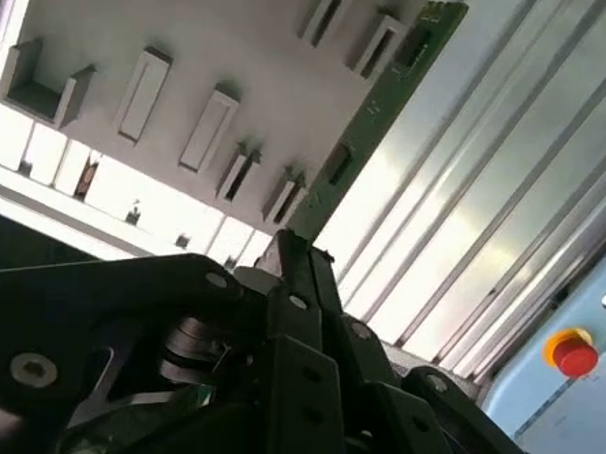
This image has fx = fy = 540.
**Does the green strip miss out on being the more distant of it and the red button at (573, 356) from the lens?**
yes

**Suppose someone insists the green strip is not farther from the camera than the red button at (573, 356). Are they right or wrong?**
right

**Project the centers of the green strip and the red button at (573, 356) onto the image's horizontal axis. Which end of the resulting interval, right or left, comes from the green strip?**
left

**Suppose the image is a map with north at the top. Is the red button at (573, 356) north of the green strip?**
no

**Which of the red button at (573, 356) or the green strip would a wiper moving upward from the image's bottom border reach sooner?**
the red button

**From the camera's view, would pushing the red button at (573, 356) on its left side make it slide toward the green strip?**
no

